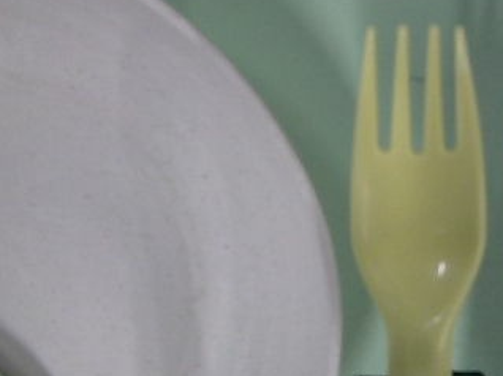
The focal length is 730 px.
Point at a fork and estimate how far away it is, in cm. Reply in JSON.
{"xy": [418, 201], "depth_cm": 15.6}
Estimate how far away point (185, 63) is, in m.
0.174
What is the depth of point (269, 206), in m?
0.186
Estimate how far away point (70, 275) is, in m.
0.198
